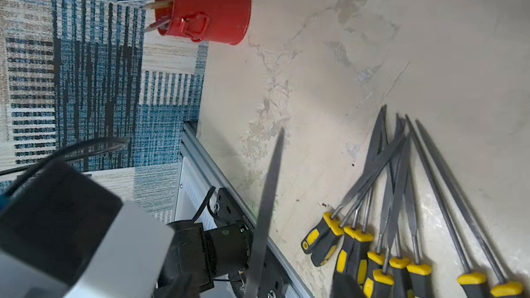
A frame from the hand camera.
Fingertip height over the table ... 0.192 m
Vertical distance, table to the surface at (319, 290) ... 0.000 m
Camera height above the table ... 0.245 m
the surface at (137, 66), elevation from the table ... 0.112 m
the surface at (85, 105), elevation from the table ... 0.202 m
